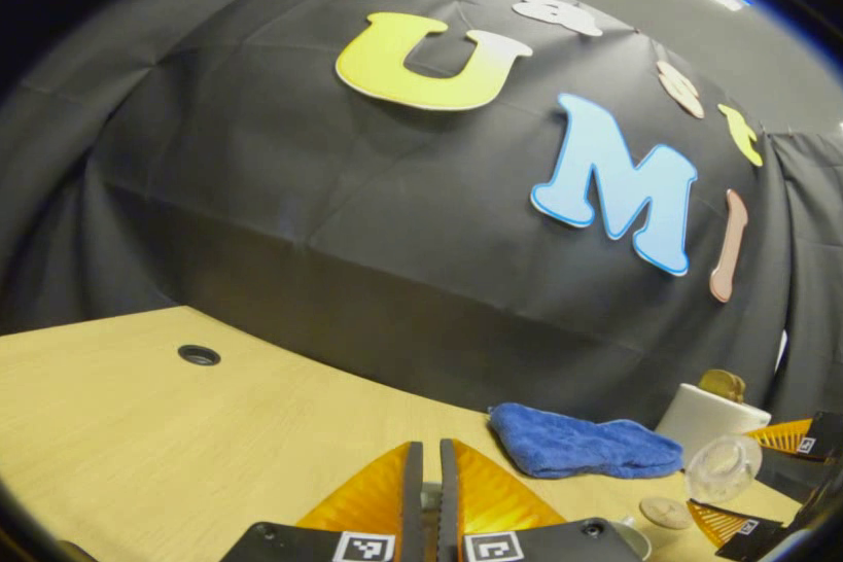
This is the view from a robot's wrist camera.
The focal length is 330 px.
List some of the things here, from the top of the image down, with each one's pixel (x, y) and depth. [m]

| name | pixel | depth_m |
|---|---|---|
| yellow letter U | [372, 64] | 0.458 |
| blue letter M | [594, 146] | 0.516 |
| blue towel | [547, 445] | 0.367 |

